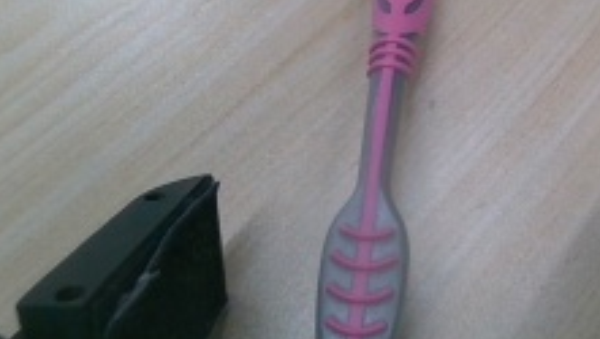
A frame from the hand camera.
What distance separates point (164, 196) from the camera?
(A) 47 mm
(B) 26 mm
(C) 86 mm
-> (C) 86 mm
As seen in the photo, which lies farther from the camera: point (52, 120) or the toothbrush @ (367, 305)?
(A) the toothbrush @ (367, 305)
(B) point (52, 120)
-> (B) point (52, 120)
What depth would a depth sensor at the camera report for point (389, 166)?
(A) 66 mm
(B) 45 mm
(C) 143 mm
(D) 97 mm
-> (D) 97 mm
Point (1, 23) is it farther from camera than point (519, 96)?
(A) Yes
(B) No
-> (A) Yes
